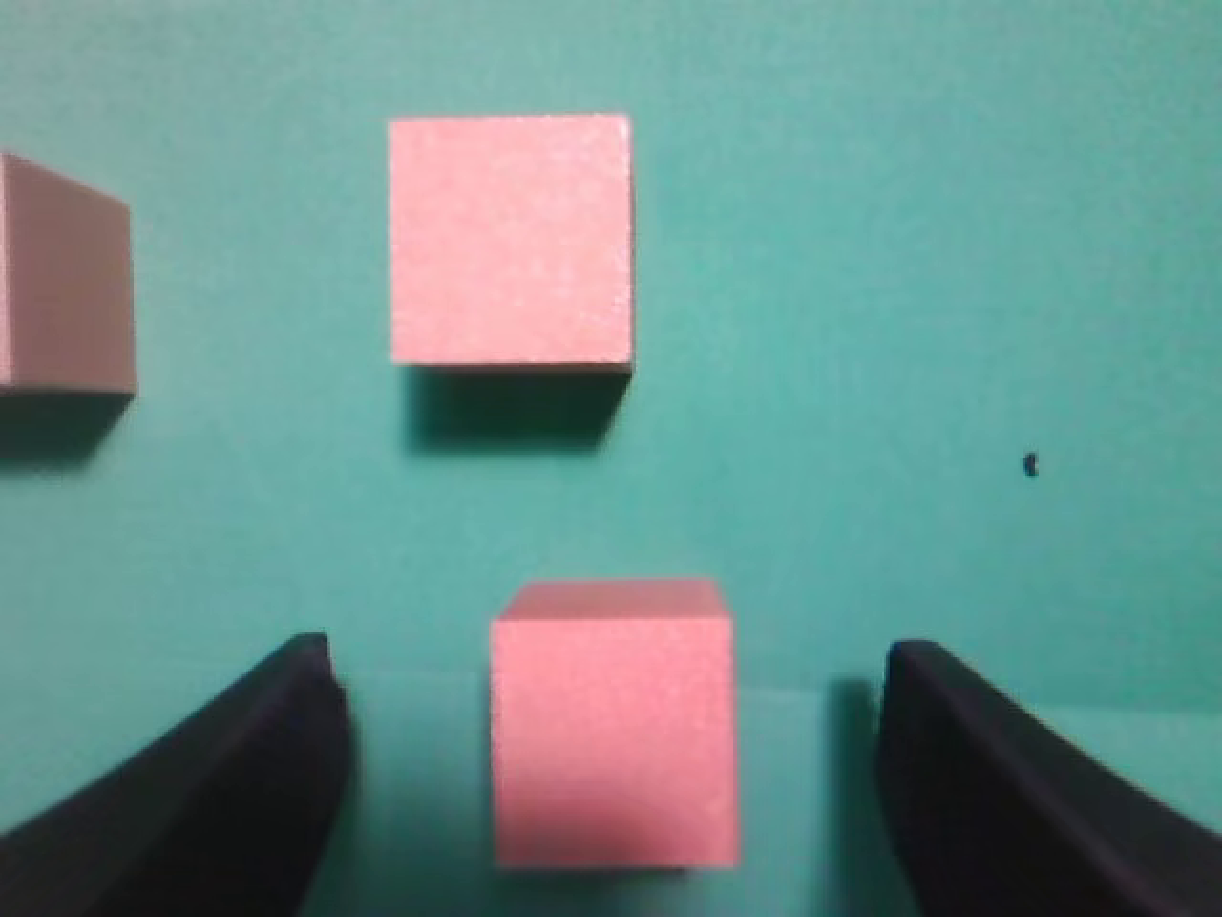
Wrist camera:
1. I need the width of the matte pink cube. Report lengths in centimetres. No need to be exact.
Close to 3cm.
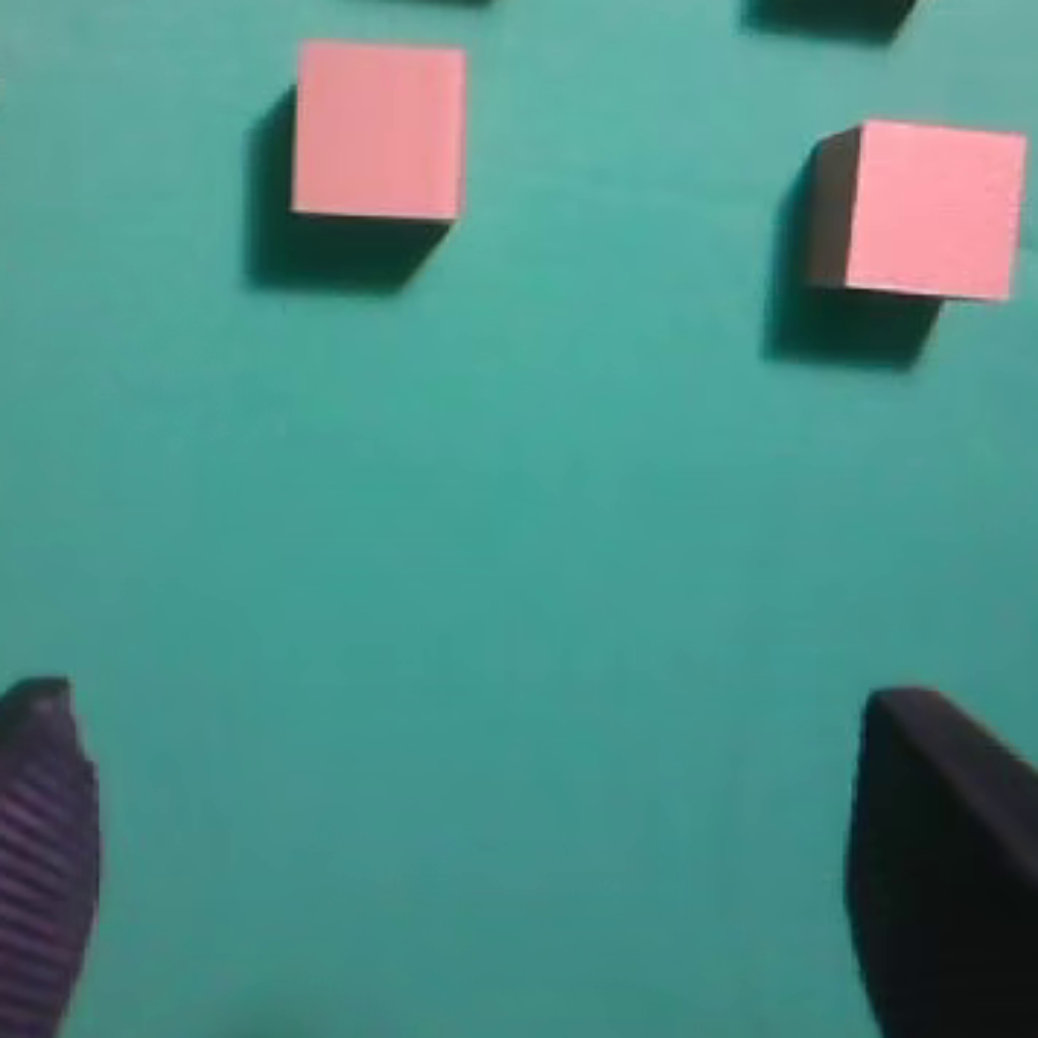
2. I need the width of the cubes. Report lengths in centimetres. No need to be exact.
Close to 3cm.
